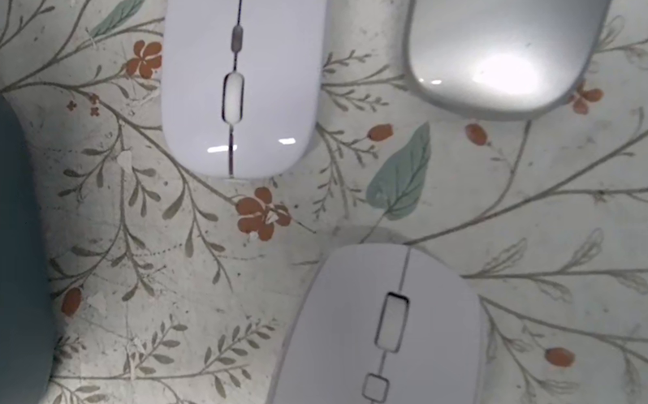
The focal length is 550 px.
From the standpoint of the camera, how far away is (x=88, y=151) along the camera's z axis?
0.690ft

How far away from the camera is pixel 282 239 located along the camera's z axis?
0.20m

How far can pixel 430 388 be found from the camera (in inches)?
6.53

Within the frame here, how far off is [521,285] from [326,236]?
0.213 feet

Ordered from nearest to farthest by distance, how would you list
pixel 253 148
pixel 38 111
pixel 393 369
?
pixel 393 369 → pixel 253 148 → pixel 38 111

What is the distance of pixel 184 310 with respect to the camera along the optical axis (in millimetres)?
197

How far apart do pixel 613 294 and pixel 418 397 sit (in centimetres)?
7.5

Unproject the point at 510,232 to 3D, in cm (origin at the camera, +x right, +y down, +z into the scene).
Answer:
(5.9, 1.0, 20.1)

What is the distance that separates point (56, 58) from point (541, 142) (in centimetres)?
18.9

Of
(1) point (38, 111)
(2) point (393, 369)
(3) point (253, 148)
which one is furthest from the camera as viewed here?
(1) point (38, 111)

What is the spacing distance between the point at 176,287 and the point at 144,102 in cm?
7.1

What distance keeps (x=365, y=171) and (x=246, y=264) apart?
0.175 feet

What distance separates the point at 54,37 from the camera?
0.22 m

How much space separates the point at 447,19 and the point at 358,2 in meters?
0.04

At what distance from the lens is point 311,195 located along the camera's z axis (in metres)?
0.20

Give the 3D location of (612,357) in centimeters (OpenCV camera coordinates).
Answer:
(8.7, 4.7, 19.3)

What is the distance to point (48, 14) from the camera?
22.3 cm

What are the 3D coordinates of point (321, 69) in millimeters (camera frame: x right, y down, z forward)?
(-3, -42, 194)

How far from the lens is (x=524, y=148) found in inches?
8.12

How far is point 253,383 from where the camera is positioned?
192 millimetres

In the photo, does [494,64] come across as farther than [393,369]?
Yes

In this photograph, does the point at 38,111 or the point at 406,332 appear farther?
the point at 38,111

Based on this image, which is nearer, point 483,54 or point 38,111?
point 483,54
